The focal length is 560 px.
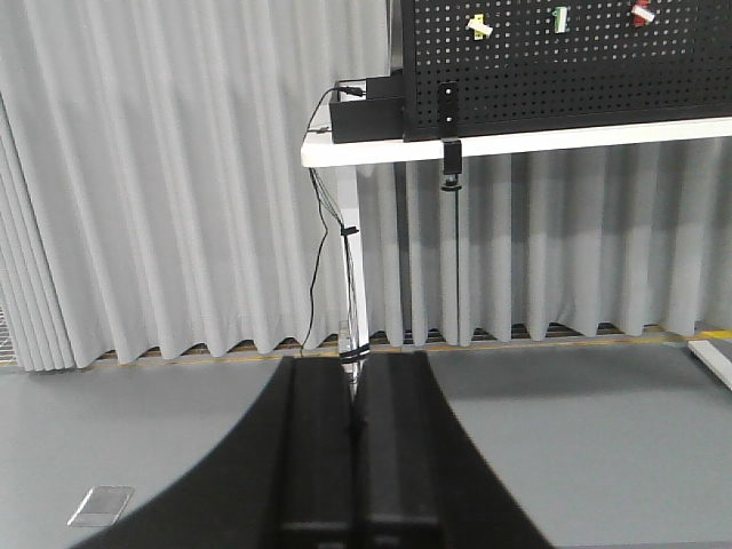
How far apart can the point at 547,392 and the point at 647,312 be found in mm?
514

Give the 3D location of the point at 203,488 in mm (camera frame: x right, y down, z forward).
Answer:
(-19, 31, 72)

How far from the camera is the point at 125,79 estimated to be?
164.8 cm

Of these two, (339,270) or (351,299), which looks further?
(339,270)

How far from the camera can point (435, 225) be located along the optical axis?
176.4cm

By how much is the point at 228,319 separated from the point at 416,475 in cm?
191.8

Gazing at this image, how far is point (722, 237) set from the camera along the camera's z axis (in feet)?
5.810

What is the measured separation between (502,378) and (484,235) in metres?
0.448

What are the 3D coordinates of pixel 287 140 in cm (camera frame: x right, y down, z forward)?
(-19.1, -32.8, 168.6)

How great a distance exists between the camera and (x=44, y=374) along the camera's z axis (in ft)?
6.341

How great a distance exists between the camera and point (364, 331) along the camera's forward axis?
1.379 m

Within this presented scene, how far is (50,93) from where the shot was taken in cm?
162.9

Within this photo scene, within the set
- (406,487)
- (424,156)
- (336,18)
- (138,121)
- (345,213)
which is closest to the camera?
(406,487)

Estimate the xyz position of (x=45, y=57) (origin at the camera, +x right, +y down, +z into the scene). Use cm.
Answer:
(-86.2, -54.1, 159.7)

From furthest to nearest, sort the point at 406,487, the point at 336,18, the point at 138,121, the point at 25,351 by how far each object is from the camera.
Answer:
the point at 25,351 > the point at 138,121 > the point at 336,18 > the point at 406,487

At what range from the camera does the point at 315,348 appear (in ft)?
6.325

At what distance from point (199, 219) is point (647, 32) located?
131.4cm

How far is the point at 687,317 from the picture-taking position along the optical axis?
6.036ft

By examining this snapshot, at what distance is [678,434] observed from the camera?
56.85 inches

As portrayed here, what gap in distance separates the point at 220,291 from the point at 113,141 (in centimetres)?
57.1

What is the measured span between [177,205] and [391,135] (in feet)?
3.230

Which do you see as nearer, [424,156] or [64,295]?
[424,156]

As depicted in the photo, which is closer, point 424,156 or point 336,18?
point 424,156
